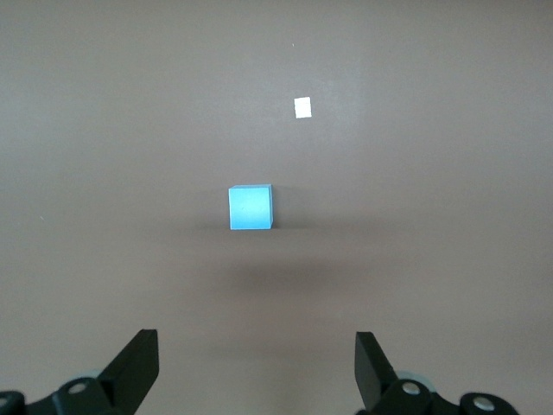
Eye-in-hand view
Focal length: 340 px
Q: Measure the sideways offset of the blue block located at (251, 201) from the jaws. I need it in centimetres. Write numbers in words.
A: left three centimetres
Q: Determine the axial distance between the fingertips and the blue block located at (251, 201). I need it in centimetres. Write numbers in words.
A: thirty-two centimetres
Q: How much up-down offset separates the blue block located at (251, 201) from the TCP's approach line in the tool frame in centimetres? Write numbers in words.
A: up five centimetres
